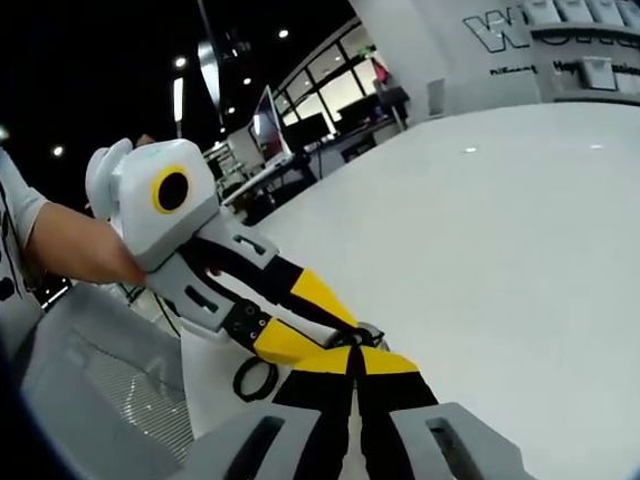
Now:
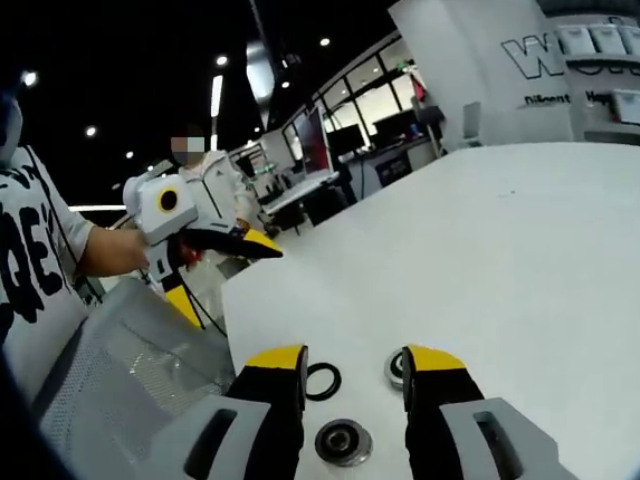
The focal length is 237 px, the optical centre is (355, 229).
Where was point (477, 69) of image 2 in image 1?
[439, 47]
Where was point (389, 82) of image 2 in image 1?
[351, 68]
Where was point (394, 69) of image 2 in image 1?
[356, 56]
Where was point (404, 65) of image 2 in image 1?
[366, 51]
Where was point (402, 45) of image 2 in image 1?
[362, 31]
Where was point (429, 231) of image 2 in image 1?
[389, 195]
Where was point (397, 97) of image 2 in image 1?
[360, 83]
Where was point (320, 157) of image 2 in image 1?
[275, 141]
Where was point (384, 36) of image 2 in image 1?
[344, 23]
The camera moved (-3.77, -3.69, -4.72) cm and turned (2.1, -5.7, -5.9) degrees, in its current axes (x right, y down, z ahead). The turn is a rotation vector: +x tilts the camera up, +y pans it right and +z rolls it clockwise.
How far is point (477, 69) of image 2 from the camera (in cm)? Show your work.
Match in image 1: (439, 47)
Lens distortion: too large to triangulate
Depth by eye: about 163.2 cm
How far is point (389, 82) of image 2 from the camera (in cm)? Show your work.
Match in image 1: (351, 68)
Lens distortion: too large to triangulate
Depth by eye: about 297.7 cm
